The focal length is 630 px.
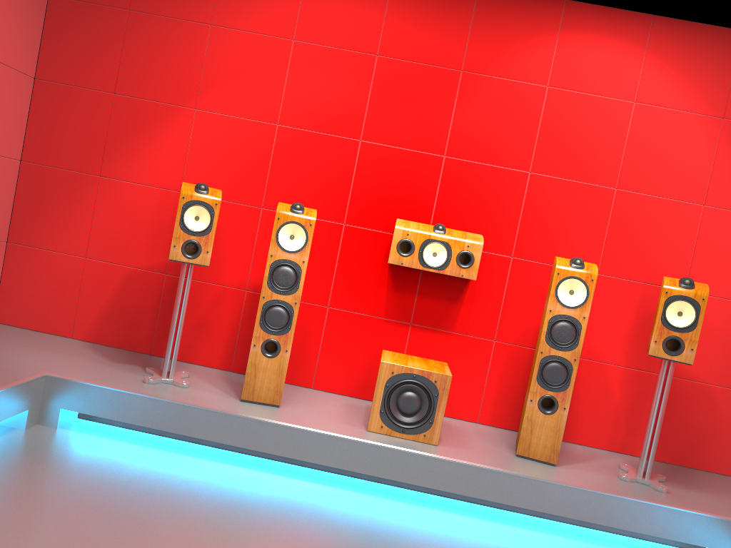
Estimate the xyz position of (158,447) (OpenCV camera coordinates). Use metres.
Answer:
(-1.00, 0.84, 3.08)

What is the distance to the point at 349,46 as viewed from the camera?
3688 mm

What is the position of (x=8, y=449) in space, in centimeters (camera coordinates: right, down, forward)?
(-154, 75, 273)

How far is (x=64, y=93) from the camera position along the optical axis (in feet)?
12.4

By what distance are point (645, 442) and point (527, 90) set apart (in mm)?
2019

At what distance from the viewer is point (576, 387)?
145 inches

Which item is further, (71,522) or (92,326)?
(92,326)

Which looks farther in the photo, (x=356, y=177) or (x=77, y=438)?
(x=356, y=177)

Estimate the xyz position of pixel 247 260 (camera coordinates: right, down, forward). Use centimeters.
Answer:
(-70, -8, 377)

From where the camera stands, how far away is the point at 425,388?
312 cm

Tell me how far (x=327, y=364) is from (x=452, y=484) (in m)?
1.12

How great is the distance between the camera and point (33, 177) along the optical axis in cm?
382

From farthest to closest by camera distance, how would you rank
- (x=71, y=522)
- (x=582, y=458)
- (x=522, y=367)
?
(x=522, y=367)
(x=582, y=458)
(x=71, y=522)

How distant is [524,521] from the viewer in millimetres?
3050

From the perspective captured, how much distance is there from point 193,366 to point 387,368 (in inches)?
51.0

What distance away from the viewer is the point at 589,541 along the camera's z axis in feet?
9.70

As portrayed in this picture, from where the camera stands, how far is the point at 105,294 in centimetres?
383

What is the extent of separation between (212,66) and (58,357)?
73.2 inches

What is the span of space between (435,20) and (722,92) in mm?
1675

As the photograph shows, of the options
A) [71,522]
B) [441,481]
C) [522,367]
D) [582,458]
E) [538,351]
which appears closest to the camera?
[71,522]

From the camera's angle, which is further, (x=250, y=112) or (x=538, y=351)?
(x=250, y=112)

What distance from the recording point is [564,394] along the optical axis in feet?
10.4

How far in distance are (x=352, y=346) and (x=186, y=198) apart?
1283mm
